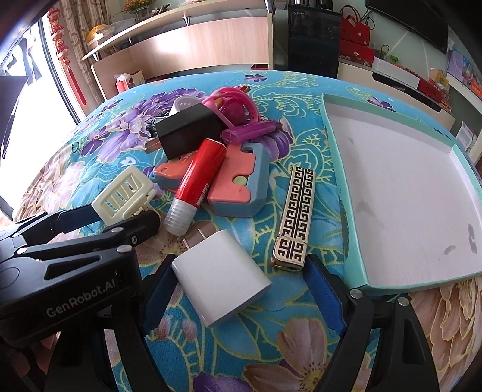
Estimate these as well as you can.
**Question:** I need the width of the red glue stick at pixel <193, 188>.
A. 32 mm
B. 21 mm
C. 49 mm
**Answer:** B. 21 mm

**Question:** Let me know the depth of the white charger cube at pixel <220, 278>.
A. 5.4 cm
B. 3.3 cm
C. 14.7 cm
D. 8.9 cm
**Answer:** D. 8.9 cm

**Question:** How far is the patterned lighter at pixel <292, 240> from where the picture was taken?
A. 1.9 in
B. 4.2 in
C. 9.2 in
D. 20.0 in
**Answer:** B. 4.2 in

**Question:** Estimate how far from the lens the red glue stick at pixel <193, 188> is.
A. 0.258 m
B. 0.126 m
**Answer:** B. 0.126 m

